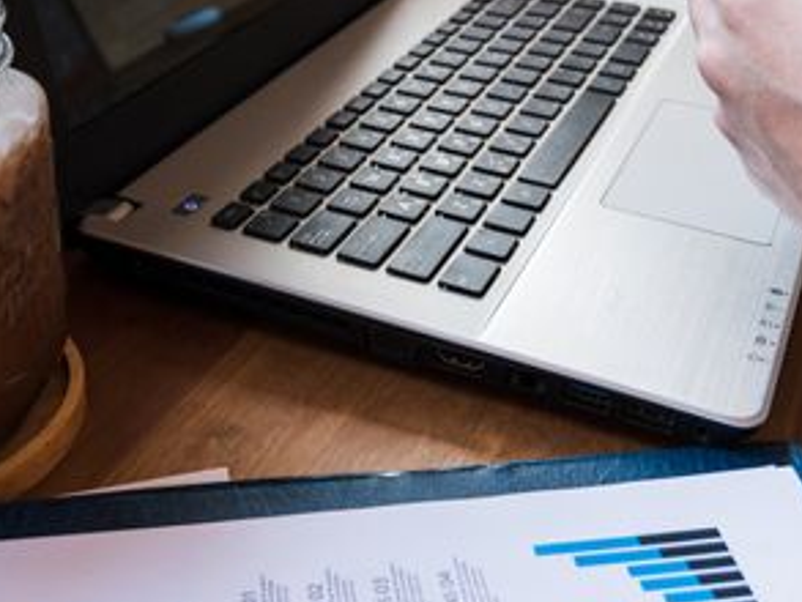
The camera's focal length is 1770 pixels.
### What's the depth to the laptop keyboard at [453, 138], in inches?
Its depth is about 26.2 inches.

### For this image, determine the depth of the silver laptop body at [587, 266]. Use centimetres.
The camera is 58.4 centimetres from the silver laptop body at [587, 266].

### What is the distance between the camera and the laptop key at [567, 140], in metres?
I'd say 0.663 metres.

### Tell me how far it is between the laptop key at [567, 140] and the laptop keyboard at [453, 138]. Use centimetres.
Estimated: 4.3 centimetres.

